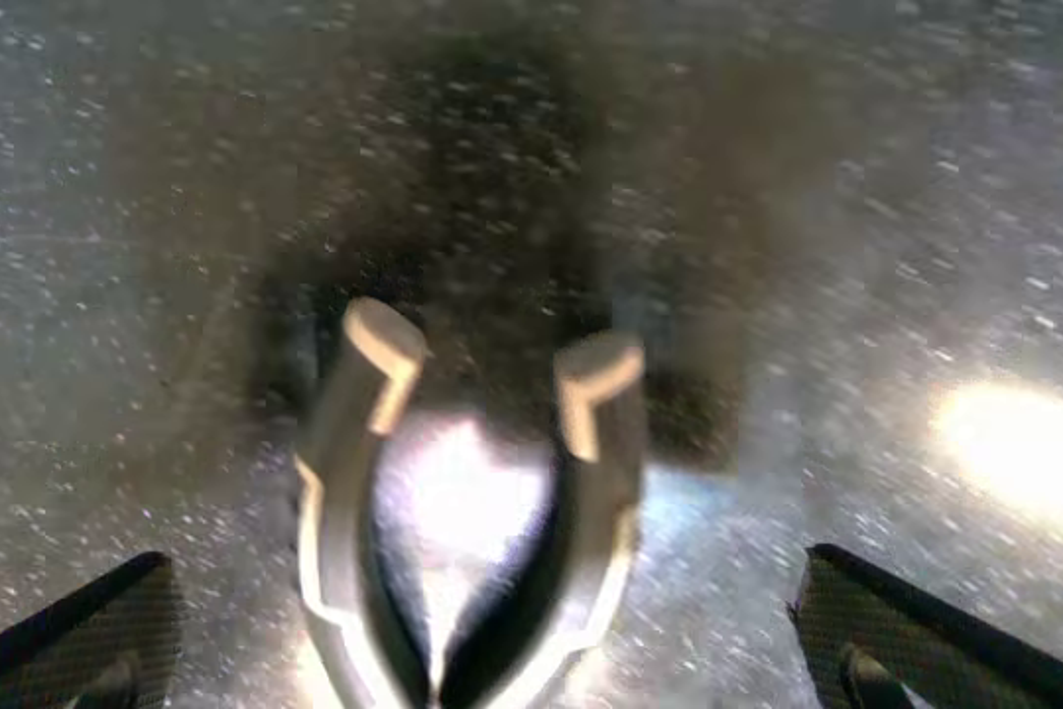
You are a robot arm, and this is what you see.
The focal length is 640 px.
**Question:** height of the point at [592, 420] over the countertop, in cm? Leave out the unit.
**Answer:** 1.5

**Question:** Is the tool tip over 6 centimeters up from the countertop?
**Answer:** no

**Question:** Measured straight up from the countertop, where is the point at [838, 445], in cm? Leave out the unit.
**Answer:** 0.0

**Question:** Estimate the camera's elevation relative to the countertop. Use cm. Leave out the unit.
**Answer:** 10.0

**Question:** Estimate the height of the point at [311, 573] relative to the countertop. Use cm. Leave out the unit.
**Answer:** 1.7

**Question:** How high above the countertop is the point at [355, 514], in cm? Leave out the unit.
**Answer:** 1.5

